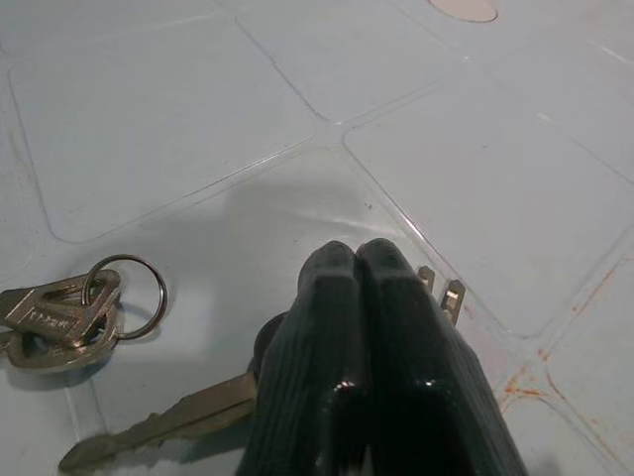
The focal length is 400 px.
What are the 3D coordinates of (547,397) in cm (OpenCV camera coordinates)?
(6.4, 4.6, 11.3)

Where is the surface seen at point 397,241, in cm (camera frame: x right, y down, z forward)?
(2.7, 0.2, 14.0)

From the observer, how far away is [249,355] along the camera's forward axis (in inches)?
4.23

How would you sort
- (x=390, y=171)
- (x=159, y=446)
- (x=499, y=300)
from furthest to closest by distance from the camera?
(x=390, y=171), (x=499, y=300), (x=159, y=446)

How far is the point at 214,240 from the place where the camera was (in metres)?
0.130

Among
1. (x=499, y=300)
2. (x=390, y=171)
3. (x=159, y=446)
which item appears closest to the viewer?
(x=159, y=446)

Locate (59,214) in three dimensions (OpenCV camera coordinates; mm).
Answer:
(-84, -6, 129)

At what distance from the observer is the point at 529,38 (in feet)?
0.834

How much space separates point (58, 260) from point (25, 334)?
2.6 cm

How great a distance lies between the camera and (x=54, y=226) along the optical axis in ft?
0.412

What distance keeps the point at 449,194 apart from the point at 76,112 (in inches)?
5.93

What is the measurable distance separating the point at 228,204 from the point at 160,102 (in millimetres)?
63

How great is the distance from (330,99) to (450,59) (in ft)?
0.284

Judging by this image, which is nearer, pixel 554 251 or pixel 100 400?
pixel 100 400

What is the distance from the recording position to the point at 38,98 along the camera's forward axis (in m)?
0.159

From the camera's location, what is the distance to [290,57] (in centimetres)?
20.1

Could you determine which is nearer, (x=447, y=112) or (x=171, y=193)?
(x=171, y=193)

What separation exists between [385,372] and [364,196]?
0.096m

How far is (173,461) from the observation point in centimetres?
8.9

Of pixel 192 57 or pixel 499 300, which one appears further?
pixel 192 57

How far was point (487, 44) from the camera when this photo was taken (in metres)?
0.242

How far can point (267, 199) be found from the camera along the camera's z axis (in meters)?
0.144

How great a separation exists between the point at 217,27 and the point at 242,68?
37 millimetres
